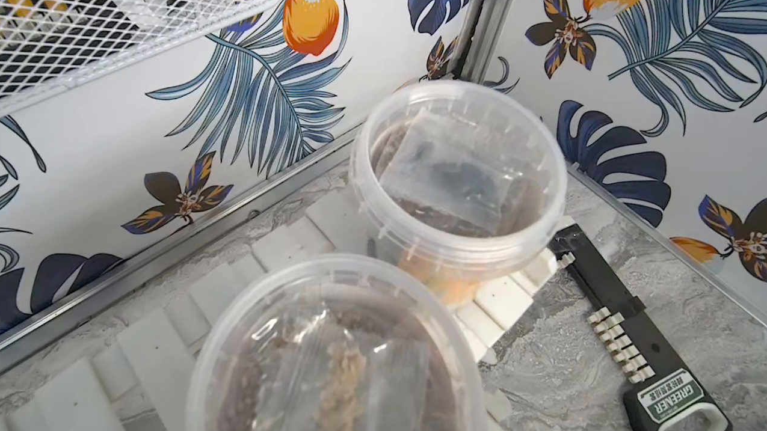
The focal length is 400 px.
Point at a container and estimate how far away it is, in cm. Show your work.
Position in the image: (456, 160)
Edges: (364, 123), (545, 246)
Apparent size = √((545 - 364)² + (246 - 123)²) = 219 px
True size ≈ 6.6 cm
Distance from the camera = focal length × true size / apparent size = 400 × 6.6 / 219 = 12.1 cm
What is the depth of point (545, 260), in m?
0.175
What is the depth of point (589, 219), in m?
0.556
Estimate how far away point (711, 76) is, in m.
0.471
